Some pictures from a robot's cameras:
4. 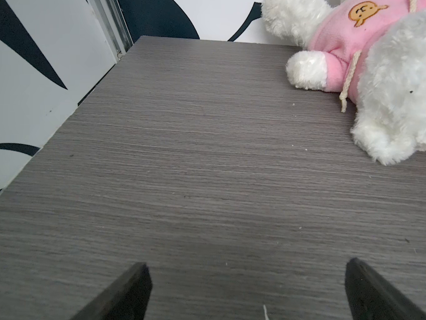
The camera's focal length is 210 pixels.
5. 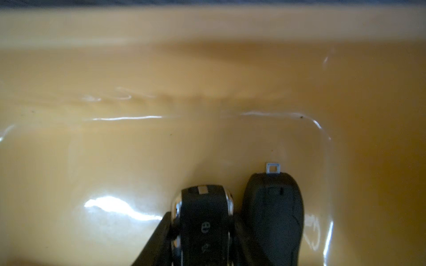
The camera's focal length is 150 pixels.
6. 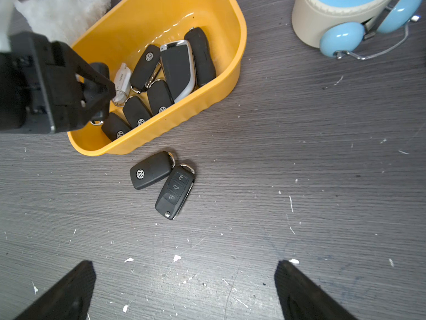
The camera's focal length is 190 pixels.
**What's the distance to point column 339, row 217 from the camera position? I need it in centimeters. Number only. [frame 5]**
10.3

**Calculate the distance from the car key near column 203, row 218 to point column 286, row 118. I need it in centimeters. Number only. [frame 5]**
7.5

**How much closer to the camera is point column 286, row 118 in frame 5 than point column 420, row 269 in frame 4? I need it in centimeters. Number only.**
4.2

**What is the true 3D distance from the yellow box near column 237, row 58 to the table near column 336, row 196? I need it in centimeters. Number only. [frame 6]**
16.6

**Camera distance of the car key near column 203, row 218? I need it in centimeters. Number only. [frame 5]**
7.6

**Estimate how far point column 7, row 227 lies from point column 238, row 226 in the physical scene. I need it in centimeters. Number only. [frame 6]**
48.0

